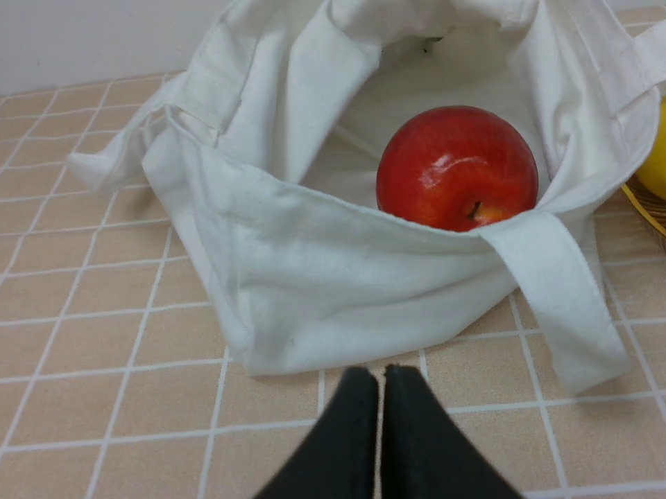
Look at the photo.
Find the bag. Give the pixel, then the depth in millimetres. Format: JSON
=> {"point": [309, 270], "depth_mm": 233}
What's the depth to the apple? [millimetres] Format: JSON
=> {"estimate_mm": 278}
